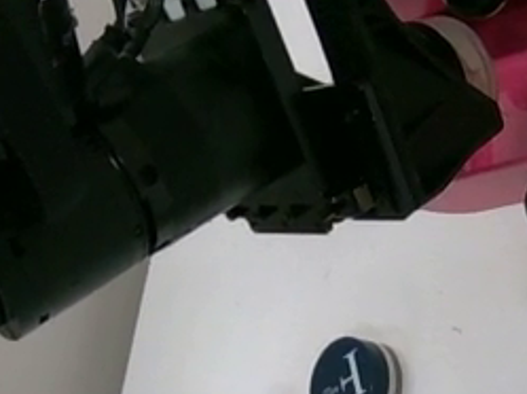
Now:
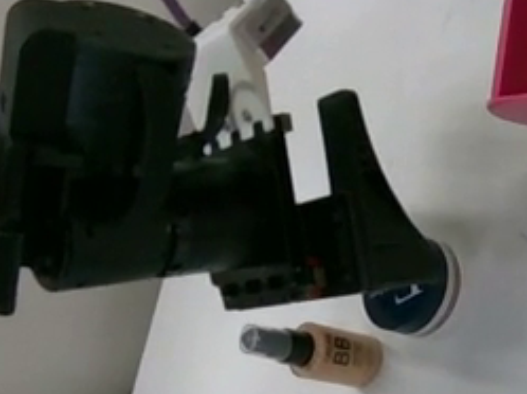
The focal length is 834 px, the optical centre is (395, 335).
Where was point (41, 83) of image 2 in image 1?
moved
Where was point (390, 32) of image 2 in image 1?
hidden
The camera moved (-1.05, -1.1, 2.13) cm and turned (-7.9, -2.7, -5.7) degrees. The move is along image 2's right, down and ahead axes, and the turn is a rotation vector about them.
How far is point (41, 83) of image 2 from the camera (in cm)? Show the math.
Match in image 1: it moved, so can't triangulate
Depth by eye ≈ 30.9 cm
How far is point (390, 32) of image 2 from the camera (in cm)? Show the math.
Match in image 1: hidden, so can't triangulate
Depth by eye ≈ 61.2 cm
